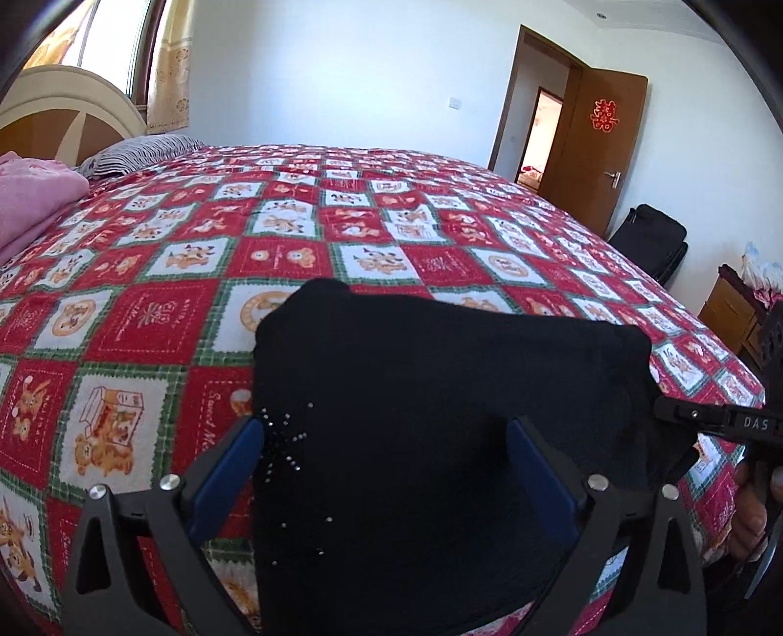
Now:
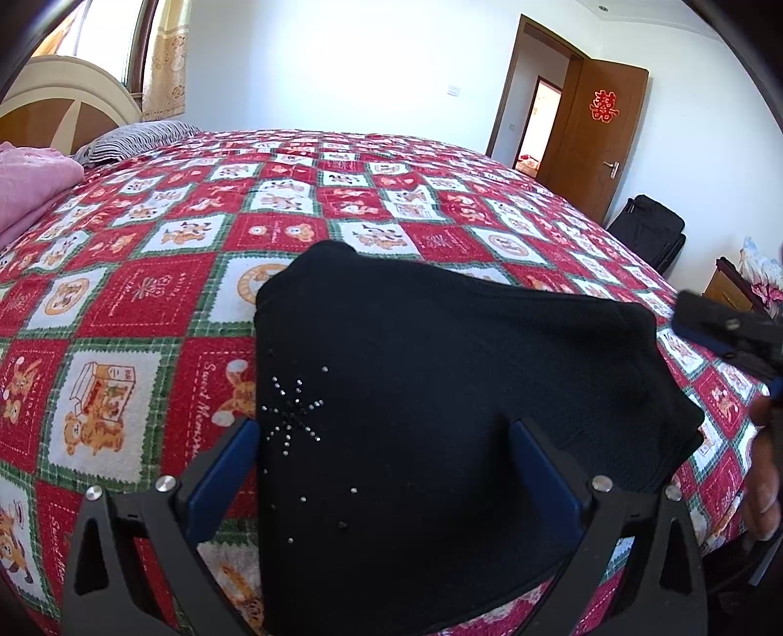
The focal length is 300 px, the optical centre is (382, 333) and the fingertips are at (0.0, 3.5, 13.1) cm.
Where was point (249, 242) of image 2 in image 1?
[252, 268]
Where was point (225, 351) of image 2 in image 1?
[229, 381]
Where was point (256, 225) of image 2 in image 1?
[259, 249]
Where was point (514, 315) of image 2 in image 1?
[510, 340]
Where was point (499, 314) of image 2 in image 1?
[494, 341]
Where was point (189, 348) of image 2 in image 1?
[195, 377]
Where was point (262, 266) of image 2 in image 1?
[264, 294]
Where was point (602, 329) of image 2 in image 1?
[598, 350]
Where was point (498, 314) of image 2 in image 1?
[493, 340]
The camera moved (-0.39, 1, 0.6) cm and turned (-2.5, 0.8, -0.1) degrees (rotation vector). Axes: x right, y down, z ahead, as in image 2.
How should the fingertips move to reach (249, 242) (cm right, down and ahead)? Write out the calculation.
Same point in image 1: (252, 268)
Lens distortion: too large to triangulate
Depth by eye: about 22.9 cm
Right of the camera: about -11.2 cm
Down from the camera: about -7.7 cm
Offset = (right, down, depth) - fingertips = (-11.2, -7.7, 22.9) - (0.0, 3.5, 13.1) = (-11.2, -11.2, 9.8) cm
Between the fingers? no
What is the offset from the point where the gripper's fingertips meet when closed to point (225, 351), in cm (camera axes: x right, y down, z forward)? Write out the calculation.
Same point in image 1: (229, 381)
Lens distortion: too large to triangulate
Depth by eye: about 14.2 cm
Right of the camera: about -8.2 cm
Down from the camera: about 0.9 cm
Offset = (right, down, depth) - fingertips = (-8.2, 0.9, 14.2) - (0.0, 3.5, 13.1) = (-8.2, -2.6, 1.1) cm
Between the fingers? no
